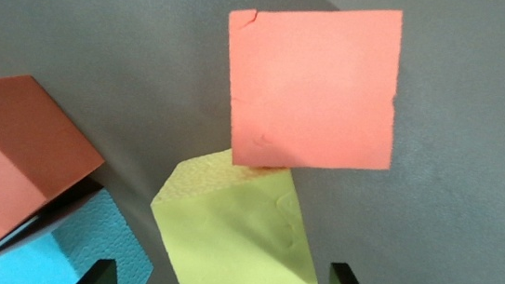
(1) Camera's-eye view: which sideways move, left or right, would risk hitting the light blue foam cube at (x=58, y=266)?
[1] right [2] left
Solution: [2]
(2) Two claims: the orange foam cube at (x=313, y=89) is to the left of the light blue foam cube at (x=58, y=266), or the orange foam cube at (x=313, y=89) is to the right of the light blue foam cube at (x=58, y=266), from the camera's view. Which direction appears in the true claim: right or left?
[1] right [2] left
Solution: [1]
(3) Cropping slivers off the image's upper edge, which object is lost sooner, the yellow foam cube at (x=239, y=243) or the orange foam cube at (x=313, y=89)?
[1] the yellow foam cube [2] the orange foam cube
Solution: [2]
